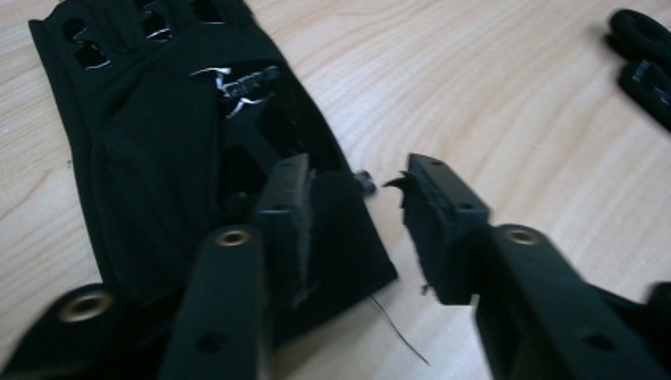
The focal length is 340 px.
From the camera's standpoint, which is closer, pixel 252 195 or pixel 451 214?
pixel 451 214

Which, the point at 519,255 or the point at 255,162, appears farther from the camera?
the point at 255,162

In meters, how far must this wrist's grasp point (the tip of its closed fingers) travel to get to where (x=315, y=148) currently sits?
0.043

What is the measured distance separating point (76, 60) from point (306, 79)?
0.101 metres

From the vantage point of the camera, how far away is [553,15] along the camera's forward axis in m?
0.204

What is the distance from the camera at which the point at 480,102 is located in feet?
0.569

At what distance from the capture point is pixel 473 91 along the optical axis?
0.577 feet

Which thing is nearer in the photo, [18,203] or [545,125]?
[18,203]

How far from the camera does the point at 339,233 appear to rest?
121 millimetres

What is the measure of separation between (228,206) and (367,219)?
0.053 meters

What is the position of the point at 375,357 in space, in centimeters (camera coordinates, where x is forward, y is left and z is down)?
(12.4, -1.4, 6.0)

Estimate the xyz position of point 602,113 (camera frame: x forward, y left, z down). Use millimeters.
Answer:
(177, -139, -40)

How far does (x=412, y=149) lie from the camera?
0.159 metres

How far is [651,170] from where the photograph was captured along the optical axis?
16.5cm

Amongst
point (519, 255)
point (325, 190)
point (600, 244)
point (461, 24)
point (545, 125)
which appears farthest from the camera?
point (461, 24)

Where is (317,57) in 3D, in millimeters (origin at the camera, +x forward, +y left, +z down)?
(176, 10, -68)

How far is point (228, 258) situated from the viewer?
0.223ft

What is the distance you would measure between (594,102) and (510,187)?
7.7 cm

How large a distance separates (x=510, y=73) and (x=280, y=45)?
0.402 ft

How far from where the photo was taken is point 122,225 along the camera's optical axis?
126mm

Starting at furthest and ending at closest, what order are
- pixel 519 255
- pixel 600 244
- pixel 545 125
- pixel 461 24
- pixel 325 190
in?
pixel 461 24, pixel 545 125, pixel 600 244, pixel 325 190, pixel 519 255

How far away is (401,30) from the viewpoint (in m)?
0.188

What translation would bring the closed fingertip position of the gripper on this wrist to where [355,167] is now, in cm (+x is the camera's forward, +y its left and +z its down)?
(4.2, 0.1, -1.2)

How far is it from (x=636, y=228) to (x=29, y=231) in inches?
10.00

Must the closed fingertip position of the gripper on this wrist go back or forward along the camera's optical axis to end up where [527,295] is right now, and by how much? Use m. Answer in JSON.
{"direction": "back", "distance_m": 0.054}

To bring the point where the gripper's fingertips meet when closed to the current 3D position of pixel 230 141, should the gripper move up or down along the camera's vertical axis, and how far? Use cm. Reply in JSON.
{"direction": "up", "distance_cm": 2.2}
